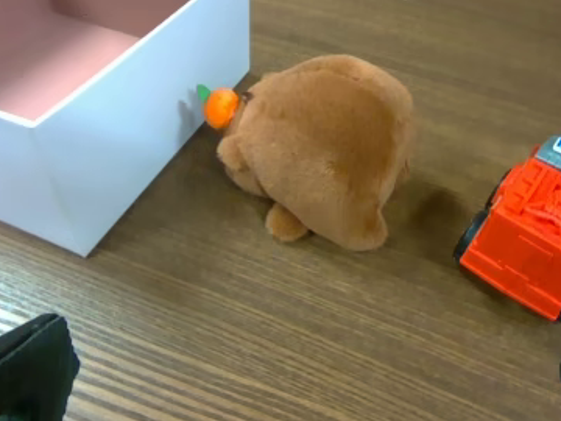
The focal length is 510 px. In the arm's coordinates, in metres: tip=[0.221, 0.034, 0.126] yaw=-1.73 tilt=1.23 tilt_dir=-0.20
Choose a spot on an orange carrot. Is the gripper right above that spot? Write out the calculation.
Orange carrot: pixel (222, 109)
Going straight down, the gripper lands: below the image
Error right in the image ~ -0.047 m
Error up in the image ~ 0.179 m
Image right, in the arm's axes = (cos(yaw), sin(yaw)) = (cos(-1.73), sin(-1.73)) = (-0.159, -0.987)
Image up, in the arm's axes = (-sin(yaw), cos(yaw)) = (0.987, -0.159)
Move = error right * image right + error up * image up = -0.047 * (-0.159, -0.987) + 0.179 * (0.987, -0.159) = (0.184, 0.018) m
New position = tip + move = (0.221, 0.034) + (0.184, 0.018) = (0.405, 0.052) m
Distance to move = sqrt(0.184**2 + 0.018**2) = 0.185 m
Lined up (within 0.02 m)? 0.185 >= 0.02, so no
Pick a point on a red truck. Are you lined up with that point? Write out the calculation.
Red truck: pixel (541, 225)
Going straight down, the gripper lands: below the image
Error right in the image ~ 0.103 m
Error up in the image ~ 0.092 m
Image right, in the arm's axes = (cos(yaw), sin(yaw)) = (cos(-1.73), sin(-1.73)) = (-0.159, -0.987)
Image up, in the arm's axes = (-sin(yaw), cos(yaw)) = (0.987, -0.159)
Move = error right * image right + error up * image up = 0.103 * (-0.159, -0.987) + 0.092 * (0.987, -0.159) = (0.074, -0.116) m
New position = tip + move = (0.221, 0.034) + (0.074, -0.116) = (0.295, -0.082) m
Distance to move = sqrt(0.074**2 + (-0.116)**2) = 0.138 m
Lined up (within 0.02 m)? 0.138 >= 0.02, so no
